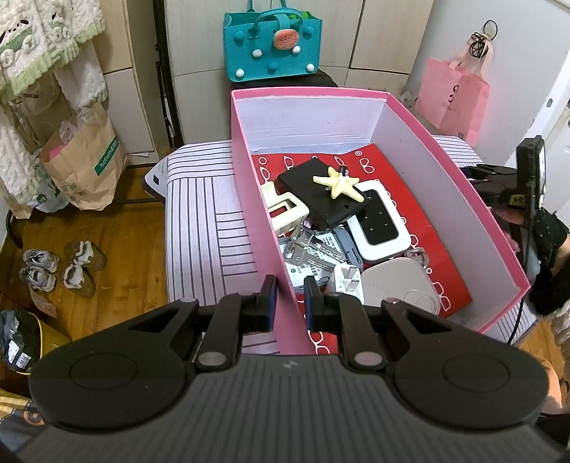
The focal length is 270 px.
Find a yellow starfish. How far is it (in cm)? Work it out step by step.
Position in the image: (340, 183)
Edges: (315, 176), (360, 194)
Apparent size = sqrt((360 - 315)^2 + (194 - 176)^2) = 48 px
True size: about 5.1 cm
Distance = focal length * true size / apparent size = 270 * 5.1 / 48 = 28.7 cm
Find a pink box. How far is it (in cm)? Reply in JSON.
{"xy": [442, 157], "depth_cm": 25.3}
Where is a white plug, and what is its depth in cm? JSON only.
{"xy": [347, 281], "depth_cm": 21.1}
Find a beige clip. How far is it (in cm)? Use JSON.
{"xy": [285, 210], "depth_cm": 27.6}
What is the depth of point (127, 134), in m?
1.04
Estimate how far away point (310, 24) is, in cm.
64.8
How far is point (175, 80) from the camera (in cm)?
83.0
